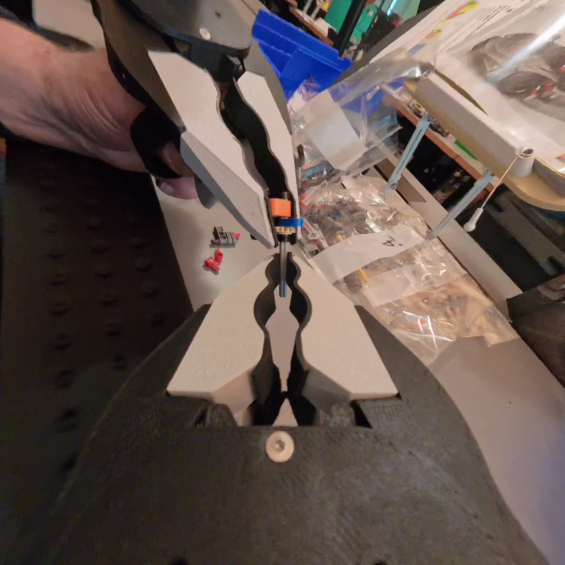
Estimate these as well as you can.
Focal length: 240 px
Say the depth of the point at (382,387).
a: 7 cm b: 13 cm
a
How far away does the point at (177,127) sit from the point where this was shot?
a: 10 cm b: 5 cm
a
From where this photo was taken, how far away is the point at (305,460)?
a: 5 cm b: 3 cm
a
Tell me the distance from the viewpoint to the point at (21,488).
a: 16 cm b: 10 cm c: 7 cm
b
